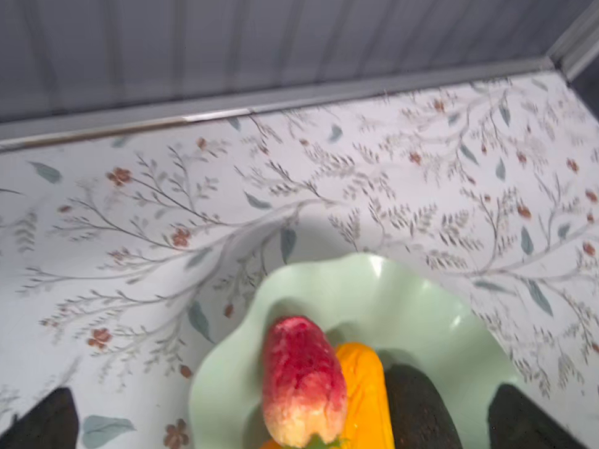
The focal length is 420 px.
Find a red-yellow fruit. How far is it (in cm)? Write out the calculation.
Pixel: (301, 379)
Edges: (261, 382), (345, 382)
Apparent span = 345 - 261 = 84 px
Physical span ≈ 4.9 cm
Depth = focal length × physical span / apparent span = 420 × 4.9 / 84 = 24.5 cm
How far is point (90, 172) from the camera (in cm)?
35.5
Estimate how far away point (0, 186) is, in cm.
33.2
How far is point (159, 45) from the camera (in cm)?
38.1
